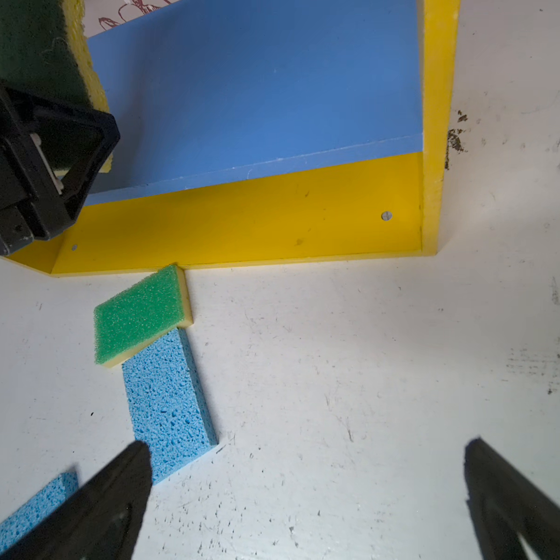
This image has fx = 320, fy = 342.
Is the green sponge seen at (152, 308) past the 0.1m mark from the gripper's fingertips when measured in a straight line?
yes
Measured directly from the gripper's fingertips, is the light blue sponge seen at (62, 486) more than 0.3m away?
yes
